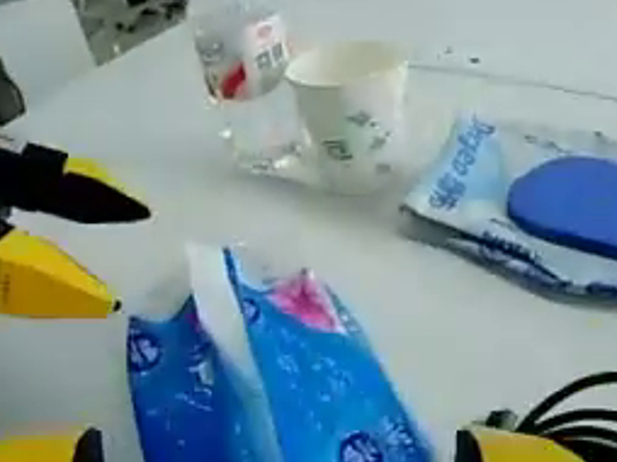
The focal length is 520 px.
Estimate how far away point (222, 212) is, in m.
0.36
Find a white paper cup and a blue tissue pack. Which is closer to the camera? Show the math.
White paper cup: at (351, 86), depth ≈ 28.5 cm
Blue tissue pack: at (285, 451), depth ≈ 16.0 cm
Depths: 16.0 < 28.5
Closer: blue tissue pack
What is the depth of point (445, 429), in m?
0.19
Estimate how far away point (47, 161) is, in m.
0.22
